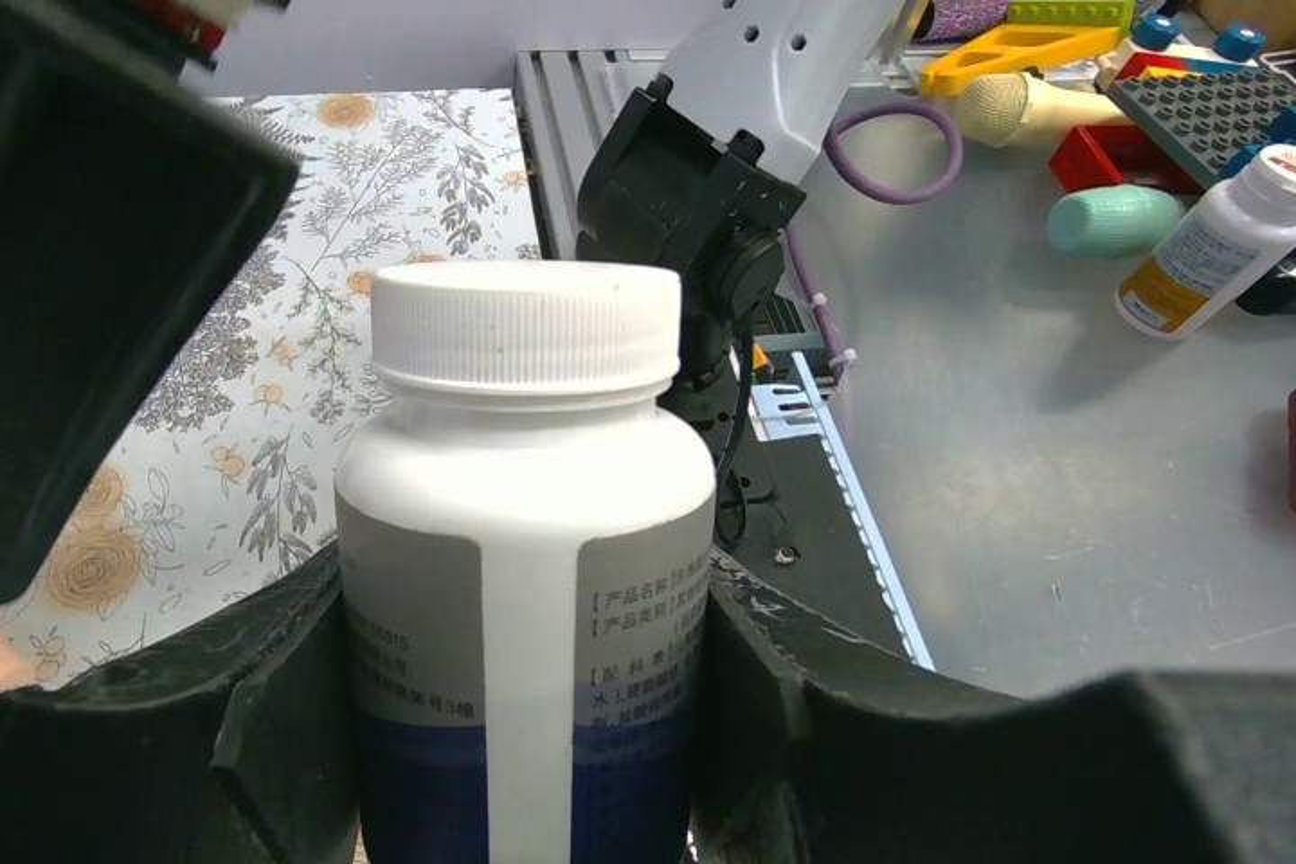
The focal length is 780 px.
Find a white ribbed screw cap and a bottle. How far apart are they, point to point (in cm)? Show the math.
White ribbed screw cap: at (492, 328), depth ≈ 7.8 cm
Bottle: at (524, 485), depth ≈ 8.1 cm
Offset in the image plane ≈ 1.6 cm
Depth offset = 8.1 - 7.8 = 0.3 cm
Straight-line distance = sqrt(offset in the image plane^2 + depth offset^2) = sqrt(1.6^2 + 0.3^2) = 1.6 cm
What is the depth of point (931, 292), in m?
0.48
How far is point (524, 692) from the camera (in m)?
0.09
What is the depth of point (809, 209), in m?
0.52
